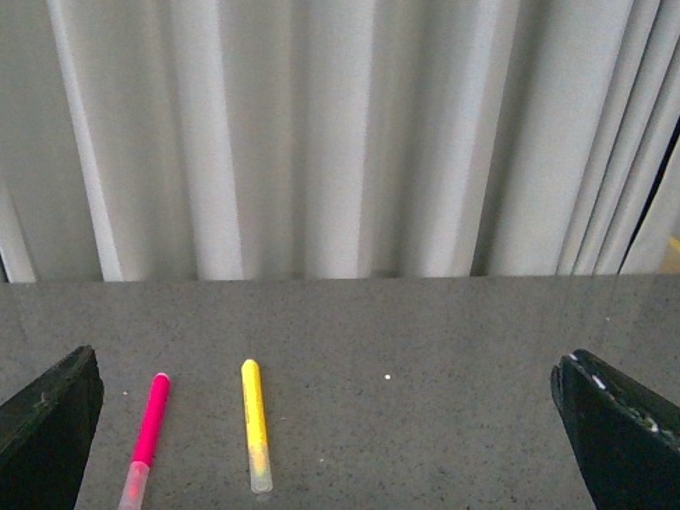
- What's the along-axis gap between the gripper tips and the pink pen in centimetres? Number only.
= 19.3
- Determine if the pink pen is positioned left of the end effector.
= Yes
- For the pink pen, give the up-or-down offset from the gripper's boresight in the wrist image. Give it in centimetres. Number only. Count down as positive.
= 28.8
